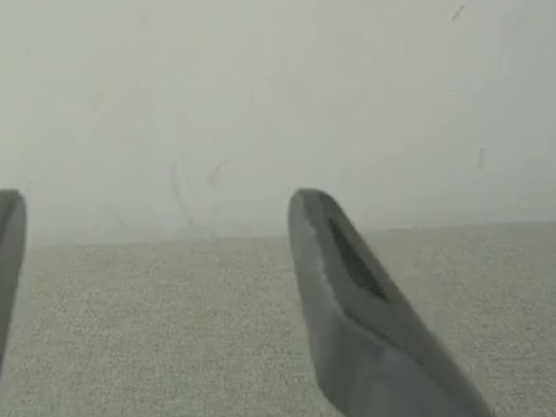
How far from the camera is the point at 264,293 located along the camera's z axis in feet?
1.292

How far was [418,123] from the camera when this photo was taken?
0.573m

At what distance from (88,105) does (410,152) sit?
0.270 m

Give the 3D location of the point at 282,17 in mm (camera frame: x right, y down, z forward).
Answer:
(4, -147, 513)

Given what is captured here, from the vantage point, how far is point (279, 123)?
559mm

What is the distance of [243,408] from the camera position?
316 millimetres

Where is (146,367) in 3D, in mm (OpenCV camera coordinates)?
(-65, 78, 344)

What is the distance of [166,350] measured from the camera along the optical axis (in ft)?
1.163

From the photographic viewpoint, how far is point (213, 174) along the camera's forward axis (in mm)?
577

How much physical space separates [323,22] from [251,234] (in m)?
0.197

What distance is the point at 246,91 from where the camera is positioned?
1.777 feet

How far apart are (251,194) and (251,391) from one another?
0.282 m

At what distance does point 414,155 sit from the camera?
1.929ft

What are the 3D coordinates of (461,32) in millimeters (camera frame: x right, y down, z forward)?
(142, -137, 536)

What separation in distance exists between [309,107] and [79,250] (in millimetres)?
219

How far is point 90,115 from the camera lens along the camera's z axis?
537 millimetres
